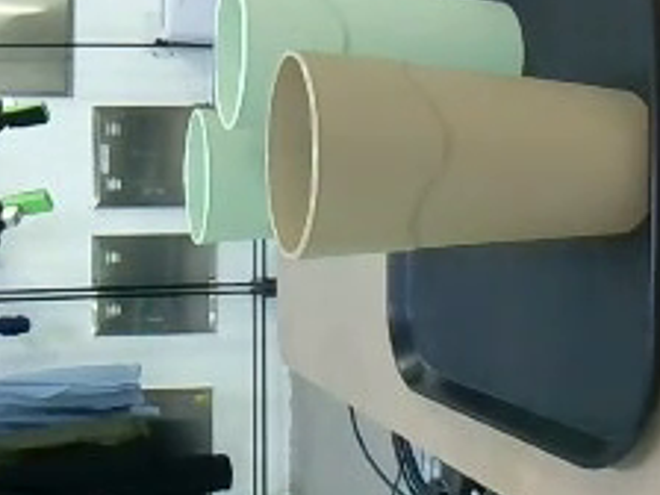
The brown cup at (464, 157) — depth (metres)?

0.411

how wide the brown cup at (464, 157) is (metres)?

0.071

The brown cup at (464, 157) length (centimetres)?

16.9

